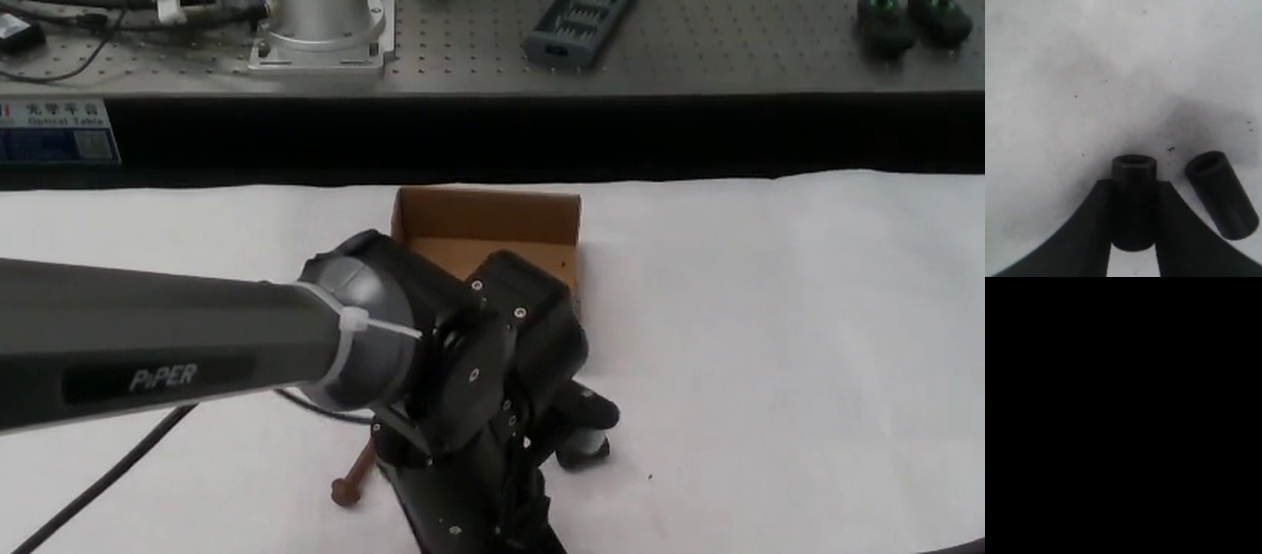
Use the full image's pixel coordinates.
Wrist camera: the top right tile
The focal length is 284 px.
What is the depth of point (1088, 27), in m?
0.103
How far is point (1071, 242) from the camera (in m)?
0.073
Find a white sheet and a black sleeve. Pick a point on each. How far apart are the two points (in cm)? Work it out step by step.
White sheet: at (1033, 86), depth ≈ 10.4 cm
Black sleeve: at (1134, 172), depth ≈ 10.0 cm
Gap across the image ≈ 4.7 cm
Depth gap = 10.4 − 10.0 = 0.4 cm
Straight-line distance = √(gap across the image² + depth gap²) = √(4.7² + 0.4²) = 4.7 cm
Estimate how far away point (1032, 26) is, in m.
0.100
